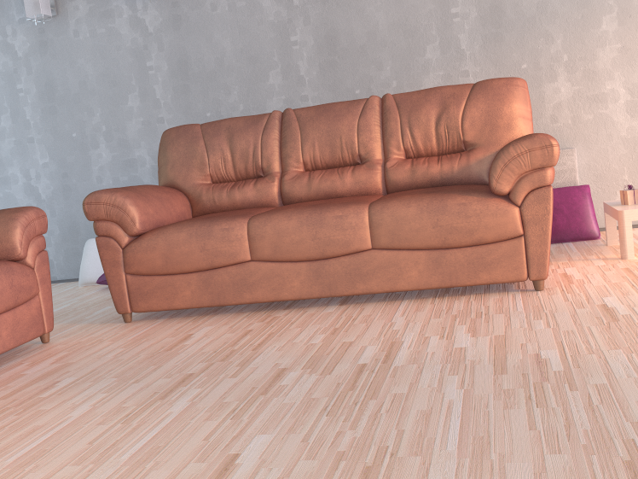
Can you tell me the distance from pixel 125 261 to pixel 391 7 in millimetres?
2467

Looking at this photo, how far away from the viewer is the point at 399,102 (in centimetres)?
399

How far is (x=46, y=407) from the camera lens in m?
2.37

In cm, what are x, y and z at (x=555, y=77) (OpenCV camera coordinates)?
(145, -100, 470)

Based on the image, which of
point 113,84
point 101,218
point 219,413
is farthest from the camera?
point 113,84

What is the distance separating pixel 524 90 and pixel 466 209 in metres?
1.03

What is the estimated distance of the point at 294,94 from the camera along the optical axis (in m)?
5.07

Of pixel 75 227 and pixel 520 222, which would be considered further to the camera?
pixel 75 227

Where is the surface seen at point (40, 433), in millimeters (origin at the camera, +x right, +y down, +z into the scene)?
(-790, 549, 2122)

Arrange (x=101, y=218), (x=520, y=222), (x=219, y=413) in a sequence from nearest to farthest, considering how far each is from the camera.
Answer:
1. (x=219, y=413)
2. (x=520, y=222)
3. (x=101, y=218)

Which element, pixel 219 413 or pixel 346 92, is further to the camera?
pixel 346 92

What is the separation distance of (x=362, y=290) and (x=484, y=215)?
0.62 metres

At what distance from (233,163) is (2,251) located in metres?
1.37

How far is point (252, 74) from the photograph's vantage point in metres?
5.12

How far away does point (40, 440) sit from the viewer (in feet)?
6.77

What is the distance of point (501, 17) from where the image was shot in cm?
472

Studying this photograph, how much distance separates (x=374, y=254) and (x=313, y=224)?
30 cm

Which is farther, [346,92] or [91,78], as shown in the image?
[91,78]

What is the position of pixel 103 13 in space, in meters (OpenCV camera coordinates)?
(-1.52, -1.59, 5.29)

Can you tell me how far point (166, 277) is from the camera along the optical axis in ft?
11.6

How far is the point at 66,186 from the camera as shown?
5.53 metres

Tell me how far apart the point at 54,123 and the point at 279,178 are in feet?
7.57

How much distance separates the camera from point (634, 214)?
3.64 meters
